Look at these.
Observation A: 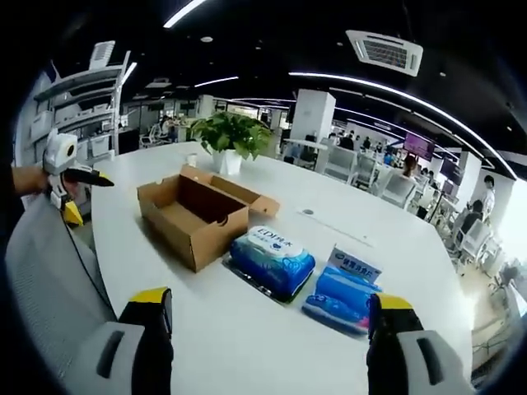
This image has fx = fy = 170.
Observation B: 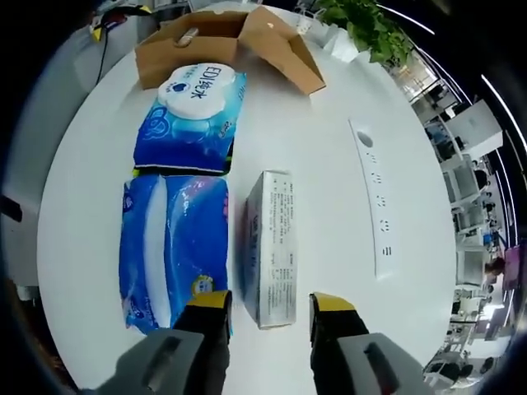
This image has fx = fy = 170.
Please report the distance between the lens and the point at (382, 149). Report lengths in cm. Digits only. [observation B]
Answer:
29.8
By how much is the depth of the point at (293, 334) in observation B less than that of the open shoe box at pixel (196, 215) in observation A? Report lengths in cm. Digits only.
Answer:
29.3
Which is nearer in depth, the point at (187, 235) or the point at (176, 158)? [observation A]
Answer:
point at (187, 235)
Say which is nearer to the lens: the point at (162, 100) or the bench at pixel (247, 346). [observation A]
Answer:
bench at pixel (247, 346)
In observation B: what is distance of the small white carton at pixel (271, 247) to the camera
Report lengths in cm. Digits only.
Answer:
11.9
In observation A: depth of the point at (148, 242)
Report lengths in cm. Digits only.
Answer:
32.9
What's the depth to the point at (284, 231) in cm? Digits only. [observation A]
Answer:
47.1
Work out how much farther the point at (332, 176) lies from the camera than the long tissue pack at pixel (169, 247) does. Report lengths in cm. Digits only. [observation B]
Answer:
13.2
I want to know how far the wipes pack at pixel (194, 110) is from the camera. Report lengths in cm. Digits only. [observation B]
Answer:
11.8
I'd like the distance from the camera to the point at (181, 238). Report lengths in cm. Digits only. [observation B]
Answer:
10.4
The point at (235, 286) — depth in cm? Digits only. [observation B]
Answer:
16.1
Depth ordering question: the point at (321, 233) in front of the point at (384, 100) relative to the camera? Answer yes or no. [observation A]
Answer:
Yes
